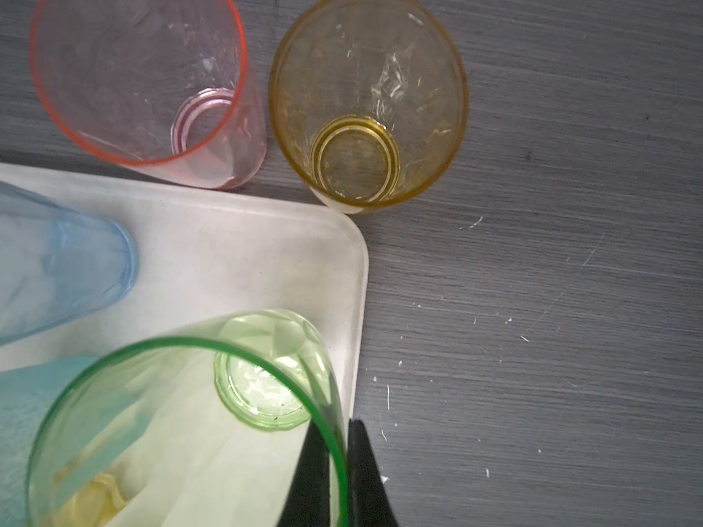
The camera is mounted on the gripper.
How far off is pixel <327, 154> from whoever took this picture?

20.8 centimetres

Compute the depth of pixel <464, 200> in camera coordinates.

21.5 centimetres

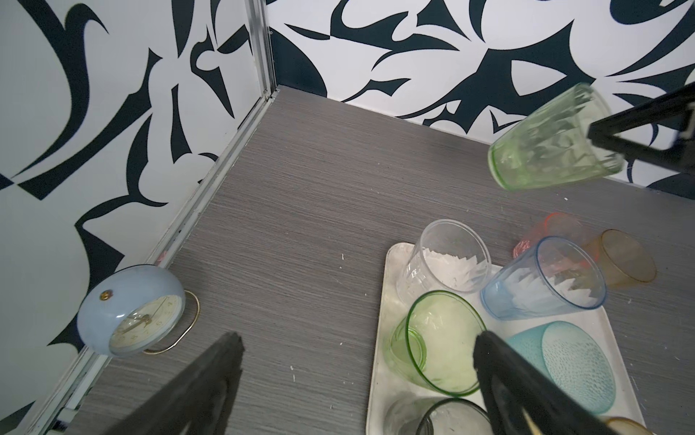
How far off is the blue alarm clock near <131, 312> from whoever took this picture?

24.4 centimetres

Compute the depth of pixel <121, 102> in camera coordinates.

30.2 centimetres

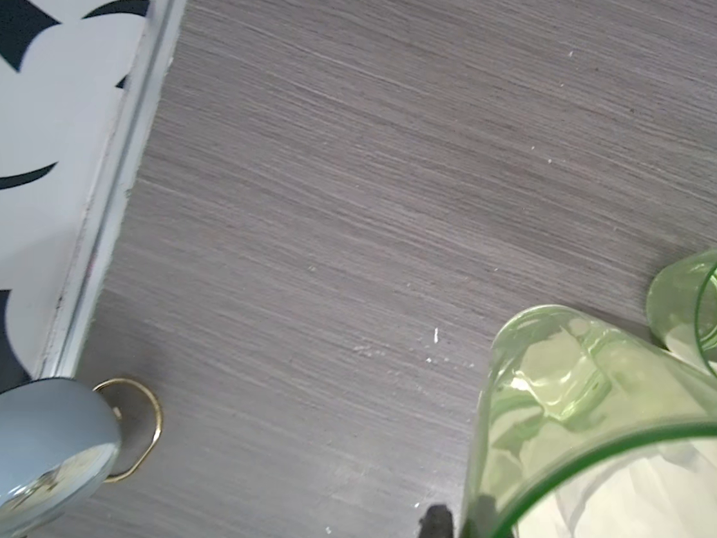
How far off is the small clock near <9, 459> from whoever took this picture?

27.9 centimetres

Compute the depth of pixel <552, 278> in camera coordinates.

28.9 centimetres

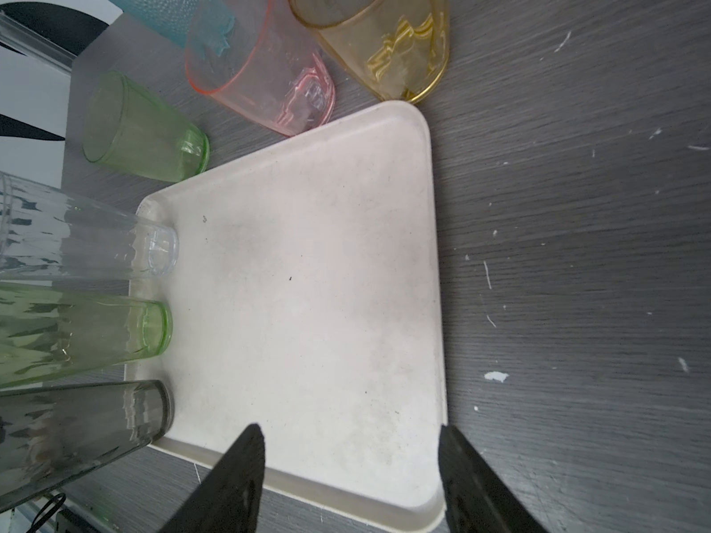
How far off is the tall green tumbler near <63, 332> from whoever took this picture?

24.9 centimetres

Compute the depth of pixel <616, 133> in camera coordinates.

16.1 centimetres

